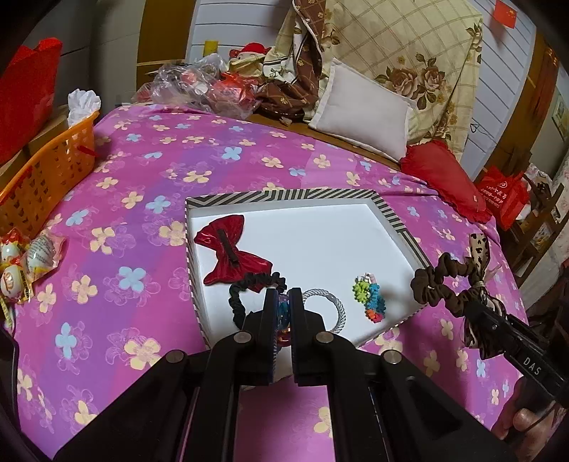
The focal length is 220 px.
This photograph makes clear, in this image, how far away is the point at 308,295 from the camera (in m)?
0.247

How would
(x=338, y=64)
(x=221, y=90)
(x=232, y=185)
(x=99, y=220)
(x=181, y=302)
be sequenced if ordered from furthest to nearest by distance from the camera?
(x=338, y=64) → (x=221, y=90) → (x=232, y=185) → (x=99, y=220) → (x=181, y=302)

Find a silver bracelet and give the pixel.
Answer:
(338, 305)

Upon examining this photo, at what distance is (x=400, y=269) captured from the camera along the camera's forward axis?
0.316 meters

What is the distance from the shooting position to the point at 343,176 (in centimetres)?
45.2

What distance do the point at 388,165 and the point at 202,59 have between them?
83.2 cm

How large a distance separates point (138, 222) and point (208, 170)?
0.164 meters

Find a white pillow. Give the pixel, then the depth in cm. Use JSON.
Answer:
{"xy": [366, 110], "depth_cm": 69.7}

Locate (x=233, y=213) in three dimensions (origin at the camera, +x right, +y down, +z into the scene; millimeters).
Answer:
(-72, -36, 301)

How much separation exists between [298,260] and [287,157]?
0.270 m

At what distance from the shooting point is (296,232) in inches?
12.18

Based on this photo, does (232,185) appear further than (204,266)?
Yes

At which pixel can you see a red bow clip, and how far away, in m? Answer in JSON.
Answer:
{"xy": [231, 254], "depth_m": 0.237}

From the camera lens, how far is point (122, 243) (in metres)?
0.221

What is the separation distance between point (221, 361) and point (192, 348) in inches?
5.95

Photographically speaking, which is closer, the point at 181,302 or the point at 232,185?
the point at 181,302

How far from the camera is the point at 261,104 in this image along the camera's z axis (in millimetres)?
688

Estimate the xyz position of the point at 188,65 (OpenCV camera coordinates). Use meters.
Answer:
(-0.375, -0.674, 0.589)

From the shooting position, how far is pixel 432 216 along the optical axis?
47.3 centimetres

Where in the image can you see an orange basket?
(46, 178)

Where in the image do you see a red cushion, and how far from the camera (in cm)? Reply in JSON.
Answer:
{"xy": [445, 178], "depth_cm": 59.4}

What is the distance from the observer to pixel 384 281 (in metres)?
0.291

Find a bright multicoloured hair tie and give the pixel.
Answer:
(370, 295)
